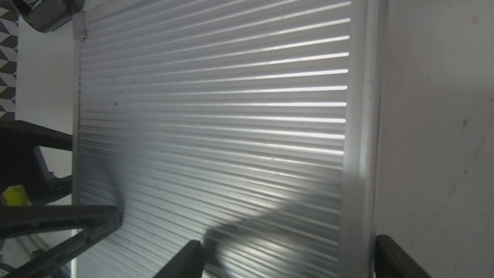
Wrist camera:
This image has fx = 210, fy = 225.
Measured left/right from the fingertips, the ribbed lid at pixel <214, 116> sits three centimetres to the left.
Relative to where the jaws point in the wrist view, the ribbed lid at pixel <214, 116> is five centimetres up.
